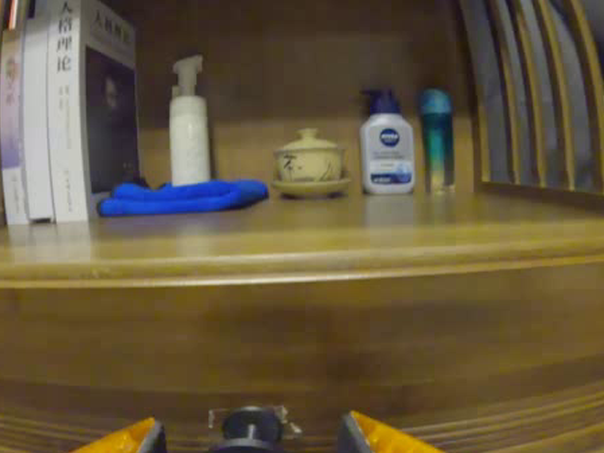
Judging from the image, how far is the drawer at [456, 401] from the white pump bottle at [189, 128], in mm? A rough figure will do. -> 419 mm.
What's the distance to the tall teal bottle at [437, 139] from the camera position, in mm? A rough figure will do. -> 497 mm.
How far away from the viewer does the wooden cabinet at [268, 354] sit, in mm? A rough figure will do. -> 176 mm.
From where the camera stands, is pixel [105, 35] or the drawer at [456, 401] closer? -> The drawer at [456, 401].
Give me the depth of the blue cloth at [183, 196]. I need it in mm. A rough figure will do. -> 408 mm.
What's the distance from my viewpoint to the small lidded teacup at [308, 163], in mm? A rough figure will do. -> 457 mm.
